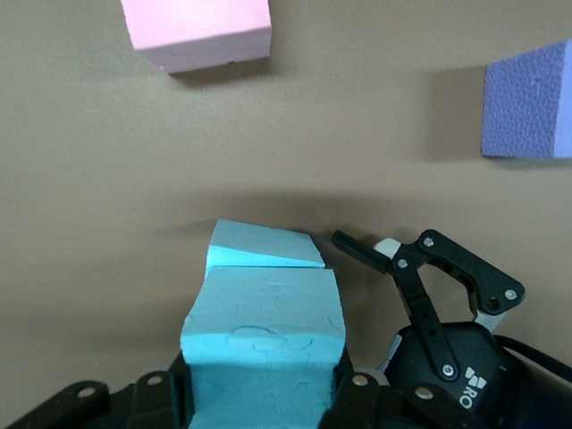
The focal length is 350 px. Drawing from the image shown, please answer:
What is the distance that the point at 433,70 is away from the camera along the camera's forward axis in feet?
0.747

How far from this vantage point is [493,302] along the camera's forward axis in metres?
0.175

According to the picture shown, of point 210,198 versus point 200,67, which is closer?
point 200,67

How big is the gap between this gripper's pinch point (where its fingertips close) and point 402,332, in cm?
7.0

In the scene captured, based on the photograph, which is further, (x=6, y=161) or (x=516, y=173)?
(x=516, y=173)

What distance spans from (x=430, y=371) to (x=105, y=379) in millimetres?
223

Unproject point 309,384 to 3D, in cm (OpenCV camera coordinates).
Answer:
(0.7, 5.8, 12.1)

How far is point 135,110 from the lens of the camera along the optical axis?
0.215 m

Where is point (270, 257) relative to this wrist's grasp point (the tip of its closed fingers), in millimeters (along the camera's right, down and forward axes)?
(1, -42, 10)

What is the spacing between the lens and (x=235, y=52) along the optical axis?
188 millimetres

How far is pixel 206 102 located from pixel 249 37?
63 millimetres

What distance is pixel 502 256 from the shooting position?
0.859 ft

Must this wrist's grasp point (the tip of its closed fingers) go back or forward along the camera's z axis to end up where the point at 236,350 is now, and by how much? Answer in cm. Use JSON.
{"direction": "back", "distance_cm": 4.7}

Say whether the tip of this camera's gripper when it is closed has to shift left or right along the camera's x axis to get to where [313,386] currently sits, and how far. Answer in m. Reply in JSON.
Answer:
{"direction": "right", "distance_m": 0.019}

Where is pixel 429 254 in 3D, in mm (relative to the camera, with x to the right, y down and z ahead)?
(77, 20, 188)

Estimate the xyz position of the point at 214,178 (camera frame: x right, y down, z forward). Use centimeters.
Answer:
(-4.9, -2.6, 22.9)

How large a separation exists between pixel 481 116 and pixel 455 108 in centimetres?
1.9

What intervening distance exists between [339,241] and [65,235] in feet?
0.586

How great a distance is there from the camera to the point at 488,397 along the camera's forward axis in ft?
0.506

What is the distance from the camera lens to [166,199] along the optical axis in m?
0.228

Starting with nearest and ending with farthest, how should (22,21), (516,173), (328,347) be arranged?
(328,347), (22,21), (516,173)

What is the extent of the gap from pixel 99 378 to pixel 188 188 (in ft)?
0.510

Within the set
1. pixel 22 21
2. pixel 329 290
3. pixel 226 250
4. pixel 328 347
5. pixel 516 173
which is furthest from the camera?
pixel 516 173

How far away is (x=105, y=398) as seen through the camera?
109 millimetres

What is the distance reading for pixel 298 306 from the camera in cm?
13.8

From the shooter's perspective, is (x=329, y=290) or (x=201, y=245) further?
(x=201, y=245)

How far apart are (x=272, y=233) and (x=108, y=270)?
0.115 metres
